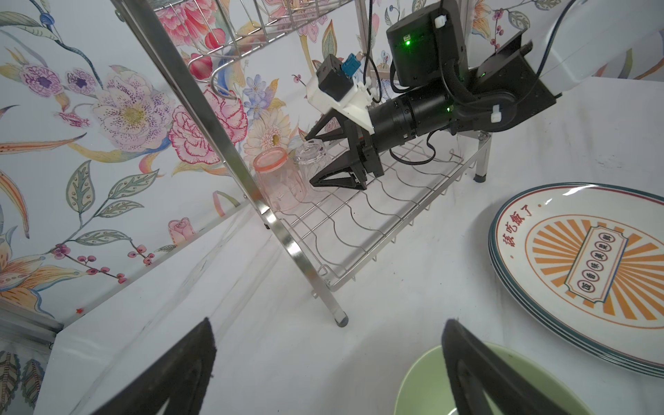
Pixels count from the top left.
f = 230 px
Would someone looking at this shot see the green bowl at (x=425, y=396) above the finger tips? no
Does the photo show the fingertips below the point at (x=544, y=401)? no
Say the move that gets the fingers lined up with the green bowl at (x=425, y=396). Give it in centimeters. 7.3 centimetres right and 11.1 centimetres down
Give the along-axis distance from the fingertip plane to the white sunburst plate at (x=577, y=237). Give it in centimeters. 16.0 centimetres
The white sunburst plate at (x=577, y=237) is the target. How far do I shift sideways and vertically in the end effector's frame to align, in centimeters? 29.3 centimetres right and 6.8 centimetres down
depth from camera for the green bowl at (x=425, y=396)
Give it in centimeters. 17.3 centimetres
